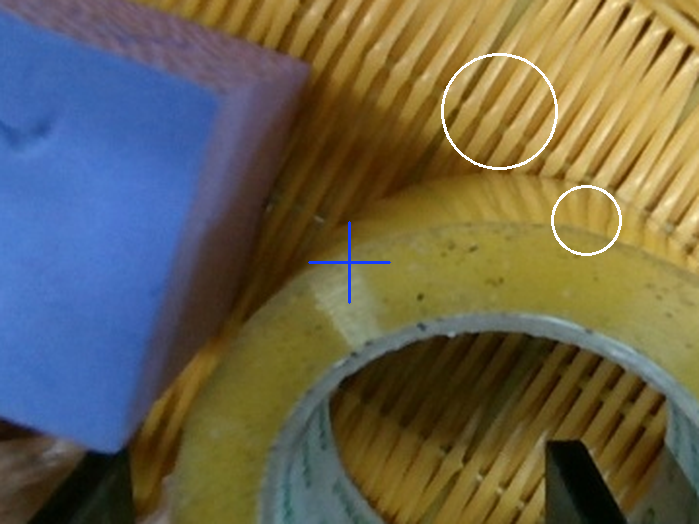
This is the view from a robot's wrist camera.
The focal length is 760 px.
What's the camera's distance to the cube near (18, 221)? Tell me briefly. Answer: The cube near (18, 221) sits about 11.1 cm away.
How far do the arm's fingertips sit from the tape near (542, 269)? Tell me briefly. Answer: Distance is 7.7 cm.
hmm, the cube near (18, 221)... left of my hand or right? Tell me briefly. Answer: I'm going with left.
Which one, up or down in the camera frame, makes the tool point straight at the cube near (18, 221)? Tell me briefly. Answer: Up, in its own frame.
